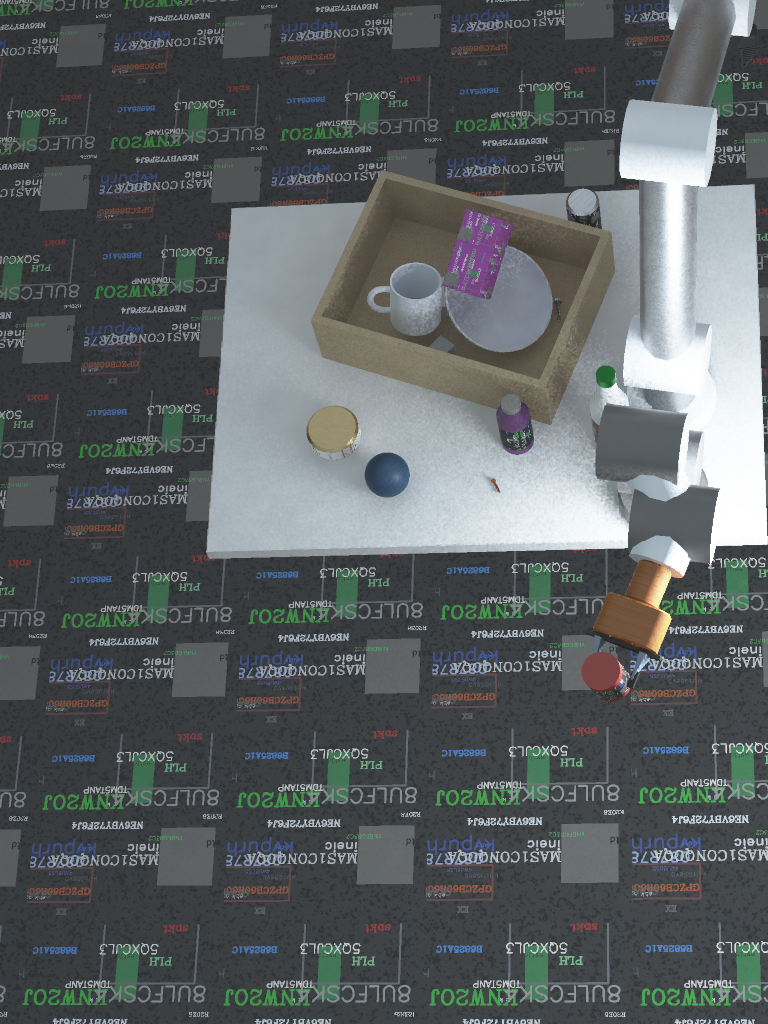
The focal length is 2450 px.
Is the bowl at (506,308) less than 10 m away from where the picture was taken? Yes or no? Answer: Yes
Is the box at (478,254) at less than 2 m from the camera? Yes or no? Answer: No
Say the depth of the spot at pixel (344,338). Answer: Approximately 3.91 m
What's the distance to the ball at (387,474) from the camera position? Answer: Approximately 3.82 m
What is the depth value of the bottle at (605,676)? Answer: Approximately 3.35 m
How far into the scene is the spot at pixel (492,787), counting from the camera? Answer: Approximately 4.58 m
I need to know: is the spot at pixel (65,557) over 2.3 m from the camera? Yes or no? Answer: Yes
